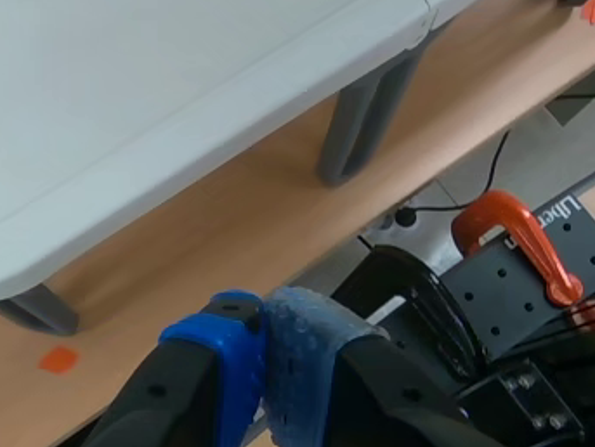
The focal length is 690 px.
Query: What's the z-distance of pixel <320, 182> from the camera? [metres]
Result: 0.531 metres
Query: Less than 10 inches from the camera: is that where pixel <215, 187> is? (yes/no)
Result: No
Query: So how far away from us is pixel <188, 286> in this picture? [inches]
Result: 19.6 inches
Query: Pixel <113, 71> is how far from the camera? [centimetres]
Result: 30.3 centimetres
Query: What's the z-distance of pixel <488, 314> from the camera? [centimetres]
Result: 49.4 centimetres
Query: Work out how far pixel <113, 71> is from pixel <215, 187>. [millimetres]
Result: 222 millimetres
